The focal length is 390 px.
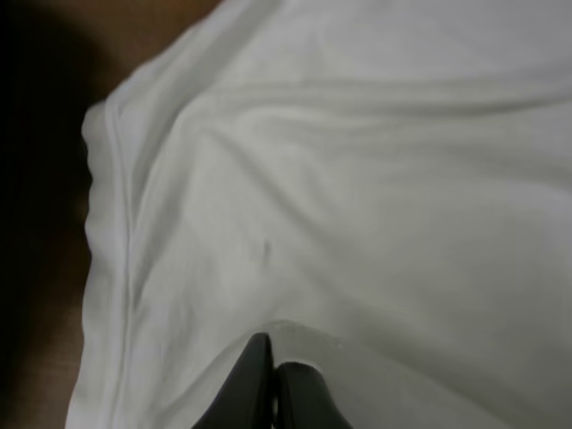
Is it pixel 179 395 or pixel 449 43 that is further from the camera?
pixel 449 43

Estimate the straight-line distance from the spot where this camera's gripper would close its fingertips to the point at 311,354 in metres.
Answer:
0.08

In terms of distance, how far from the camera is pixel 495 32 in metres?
0.19

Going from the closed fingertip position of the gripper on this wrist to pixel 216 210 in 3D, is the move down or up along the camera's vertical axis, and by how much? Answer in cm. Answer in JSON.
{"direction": "up", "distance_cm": 3.6}

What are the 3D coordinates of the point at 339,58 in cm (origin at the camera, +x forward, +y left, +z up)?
(19.0, -2.6, 7.6)

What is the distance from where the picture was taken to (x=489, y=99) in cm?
18.5

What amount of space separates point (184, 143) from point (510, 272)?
161 millimetres

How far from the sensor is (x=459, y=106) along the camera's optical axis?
0.606ft

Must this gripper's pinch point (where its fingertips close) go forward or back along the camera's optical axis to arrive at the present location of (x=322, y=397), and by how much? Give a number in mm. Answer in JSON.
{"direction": "back", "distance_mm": 32}

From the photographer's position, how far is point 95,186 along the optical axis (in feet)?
0.60

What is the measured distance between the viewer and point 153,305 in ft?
0.57

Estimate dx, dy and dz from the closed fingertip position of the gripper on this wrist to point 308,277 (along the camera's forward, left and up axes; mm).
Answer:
(80, -13, 6)

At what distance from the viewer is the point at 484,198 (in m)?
0.18

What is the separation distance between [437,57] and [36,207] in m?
0.21

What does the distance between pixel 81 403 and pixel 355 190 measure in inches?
6.16

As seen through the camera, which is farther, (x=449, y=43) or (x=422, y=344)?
(x=449, y=43)

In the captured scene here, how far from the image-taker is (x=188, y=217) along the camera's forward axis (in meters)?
0.18

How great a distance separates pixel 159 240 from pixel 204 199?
28 millimetres

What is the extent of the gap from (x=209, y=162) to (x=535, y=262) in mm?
155

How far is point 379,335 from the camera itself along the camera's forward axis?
0.17 meters

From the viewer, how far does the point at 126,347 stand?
0.561ft

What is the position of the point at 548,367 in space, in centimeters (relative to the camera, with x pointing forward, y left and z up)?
(16.6, -11.3, -6.6)

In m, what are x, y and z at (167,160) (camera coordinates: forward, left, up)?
(0.185, 0.057, 0.026)

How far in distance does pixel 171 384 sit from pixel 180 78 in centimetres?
14.5
